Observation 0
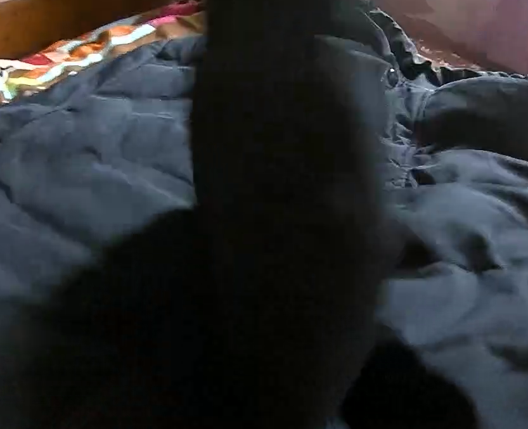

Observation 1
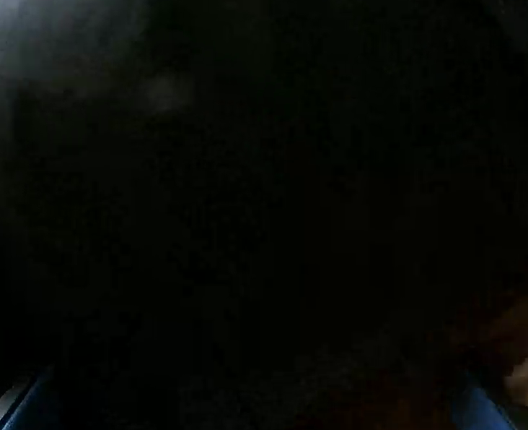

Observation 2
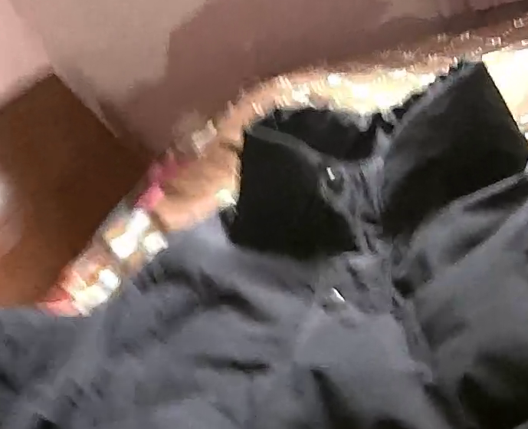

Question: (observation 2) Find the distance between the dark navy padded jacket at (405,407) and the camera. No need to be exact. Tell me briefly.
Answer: Close to 17 cm.

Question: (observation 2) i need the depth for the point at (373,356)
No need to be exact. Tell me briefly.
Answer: Estimated at 20 cm.

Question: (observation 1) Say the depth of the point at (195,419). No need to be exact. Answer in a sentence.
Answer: Its depth is about 9 cm.

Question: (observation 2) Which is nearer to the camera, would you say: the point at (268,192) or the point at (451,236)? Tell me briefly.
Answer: Going with the point at (451,236).

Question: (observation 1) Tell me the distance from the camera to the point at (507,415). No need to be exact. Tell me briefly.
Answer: 7 cm.

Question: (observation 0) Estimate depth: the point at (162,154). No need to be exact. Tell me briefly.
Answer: 22 cm from the camera.

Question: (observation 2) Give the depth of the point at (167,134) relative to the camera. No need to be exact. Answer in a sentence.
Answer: The point at (167,134) sits about 136 cm away.

